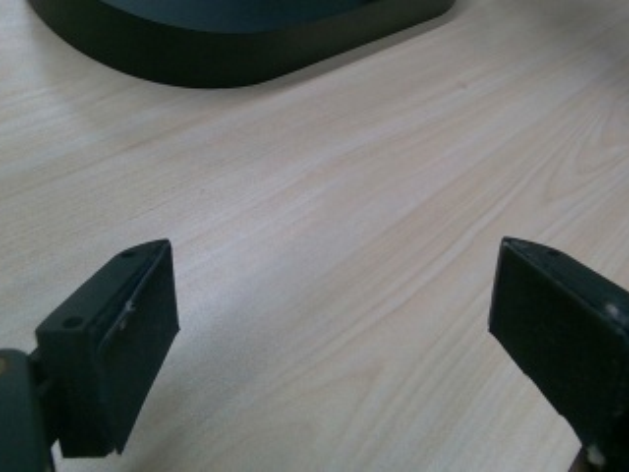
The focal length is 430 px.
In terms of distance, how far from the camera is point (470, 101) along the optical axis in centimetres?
24.7

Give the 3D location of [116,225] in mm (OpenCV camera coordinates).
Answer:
(-68, -4, 143)

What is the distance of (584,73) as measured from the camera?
0.309m

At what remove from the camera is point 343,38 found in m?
0.219

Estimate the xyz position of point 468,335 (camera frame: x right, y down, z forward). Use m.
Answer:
(0.059, 0.038, 0.167)

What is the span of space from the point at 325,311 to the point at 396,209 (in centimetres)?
6.1

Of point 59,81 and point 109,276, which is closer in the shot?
point 109,276

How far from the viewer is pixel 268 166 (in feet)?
0.579

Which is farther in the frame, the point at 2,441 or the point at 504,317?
the point at 504,317

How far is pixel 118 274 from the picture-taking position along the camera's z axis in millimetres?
77

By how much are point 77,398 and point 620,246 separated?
0.826 feet

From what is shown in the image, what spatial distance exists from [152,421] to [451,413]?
0.098 meters

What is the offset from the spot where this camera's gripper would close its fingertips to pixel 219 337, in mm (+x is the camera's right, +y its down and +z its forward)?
(-35, 25, 23)

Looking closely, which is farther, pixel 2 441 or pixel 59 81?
pixel 59 81

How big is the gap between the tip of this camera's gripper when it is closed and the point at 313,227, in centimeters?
5.7

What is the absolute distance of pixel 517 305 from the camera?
0.297 feet

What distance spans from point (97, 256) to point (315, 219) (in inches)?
3.18

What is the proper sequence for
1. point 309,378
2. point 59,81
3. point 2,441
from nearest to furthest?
point 2,441
point 309,378
point 59,81

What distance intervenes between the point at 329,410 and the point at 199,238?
0.239ft

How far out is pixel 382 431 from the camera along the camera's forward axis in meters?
0.138

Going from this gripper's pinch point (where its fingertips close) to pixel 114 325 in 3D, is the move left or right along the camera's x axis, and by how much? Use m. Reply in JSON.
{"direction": "left", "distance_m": 0.036}

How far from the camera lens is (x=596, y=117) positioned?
284 millimetres

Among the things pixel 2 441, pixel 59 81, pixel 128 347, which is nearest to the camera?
pixel 2 441

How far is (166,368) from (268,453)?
3.9 centimetres

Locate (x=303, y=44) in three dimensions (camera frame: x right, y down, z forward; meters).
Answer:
(-0.005, -0.089, 0.198)

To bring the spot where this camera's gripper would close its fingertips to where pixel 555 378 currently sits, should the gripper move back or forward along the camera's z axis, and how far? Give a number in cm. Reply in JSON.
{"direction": "back", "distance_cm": 3.3}

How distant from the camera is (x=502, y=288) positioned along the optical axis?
9.5 centimetres
